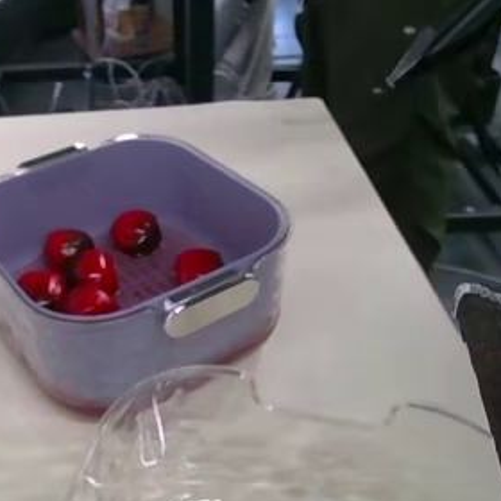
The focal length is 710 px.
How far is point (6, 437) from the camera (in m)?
0.342
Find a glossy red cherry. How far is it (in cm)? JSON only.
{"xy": [138, 235], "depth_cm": 44.0}
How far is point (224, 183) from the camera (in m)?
0.412
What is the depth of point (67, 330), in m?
0.311
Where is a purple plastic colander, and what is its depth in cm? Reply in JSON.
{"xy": [86, 360], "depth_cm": 32.2}
